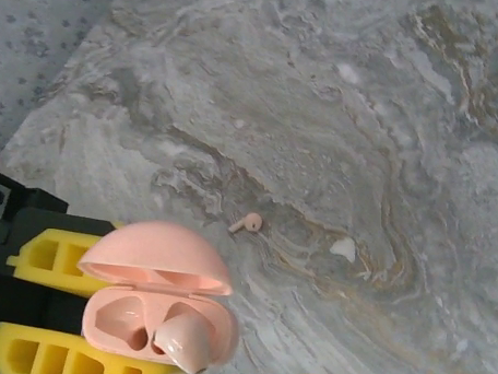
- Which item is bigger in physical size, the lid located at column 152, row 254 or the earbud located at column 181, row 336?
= lid
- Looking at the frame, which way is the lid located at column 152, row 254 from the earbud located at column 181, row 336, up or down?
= up
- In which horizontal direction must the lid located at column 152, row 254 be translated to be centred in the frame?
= right
